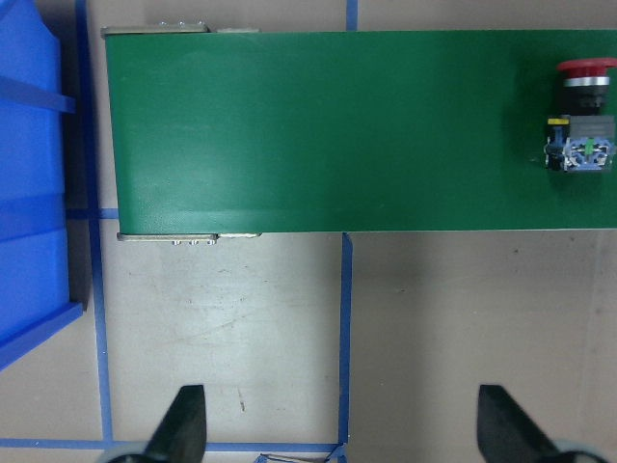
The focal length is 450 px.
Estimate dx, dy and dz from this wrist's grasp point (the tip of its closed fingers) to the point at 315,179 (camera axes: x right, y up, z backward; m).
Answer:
(-0.009, 0.099, -0.189)

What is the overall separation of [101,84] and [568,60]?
1.276ft

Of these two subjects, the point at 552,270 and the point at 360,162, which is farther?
the point at 552,270

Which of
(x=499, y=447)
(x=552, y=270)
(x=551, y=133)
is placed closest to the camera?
(x=499, y=447)

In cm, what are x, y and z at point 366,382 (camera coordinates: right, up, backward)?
(5.6, -14.9, -44.8)

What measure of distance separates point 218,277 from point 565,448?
0.40 m

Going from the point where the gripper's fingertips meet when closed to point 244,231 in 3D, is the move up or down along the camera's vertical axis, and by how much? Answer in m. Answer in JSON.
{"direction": "up", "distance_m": 0.059}

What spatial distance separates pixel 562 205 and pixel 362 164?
0.16m

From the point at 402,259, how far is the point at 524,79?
7.25 inches

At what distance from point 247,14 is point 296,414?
0.38 meters

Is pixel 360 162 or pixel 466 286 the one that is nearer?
pixel 360 162

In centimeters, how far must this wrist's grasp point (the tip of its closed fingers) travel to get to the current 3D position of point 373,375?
30.4

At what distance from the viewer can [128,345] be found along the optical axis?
0.44 meters

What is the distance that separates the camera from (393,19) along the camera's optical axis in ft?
1.29

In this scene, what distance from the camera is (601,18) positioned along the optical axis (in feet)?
1.29

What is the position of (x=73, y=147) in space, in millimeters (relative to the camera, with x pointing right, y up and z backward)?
(-219, 80, -412)

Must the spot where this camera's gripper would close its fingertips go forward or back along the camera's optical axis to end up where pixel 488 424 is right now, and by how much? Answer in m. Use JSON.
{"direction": "back", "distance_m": 0.024}

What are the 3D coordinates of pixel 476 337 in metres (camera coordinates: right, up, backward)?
(0.163, -0.102, -0.441)

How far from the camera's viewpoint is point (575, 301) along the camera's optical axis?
17.12 inches

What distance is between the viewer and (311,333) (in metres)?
0.44

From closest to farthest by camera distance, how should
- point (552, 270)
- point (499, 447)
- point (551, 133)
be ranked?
point (499, 447)
point (551, 133)
point (552, 270)

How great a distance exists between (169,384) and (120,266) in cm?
12.8

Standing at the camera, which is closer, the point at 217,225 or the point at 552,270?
the point at 217,225

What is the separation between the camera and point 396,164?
0.35 m

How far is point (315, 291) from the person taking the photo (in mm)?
434

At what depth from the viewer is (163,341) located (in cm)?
44.3

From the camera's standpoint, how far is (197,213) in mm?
352
